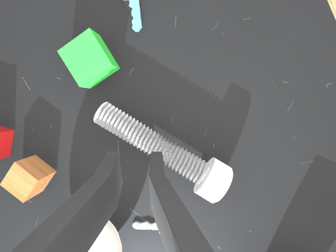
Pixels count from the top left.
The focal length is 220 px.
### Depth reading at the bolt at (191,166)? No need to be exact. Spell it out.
seventeen centimetres

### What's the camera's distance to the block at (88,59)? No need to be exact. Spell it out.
seventeen centimetres

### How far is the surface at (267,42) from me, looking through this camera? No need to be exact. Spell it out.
seventeen centimetres

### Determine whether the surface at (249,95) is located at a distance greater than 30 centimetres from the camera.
no

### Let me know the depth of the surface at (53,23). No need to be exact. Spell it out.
nineteen centimetres

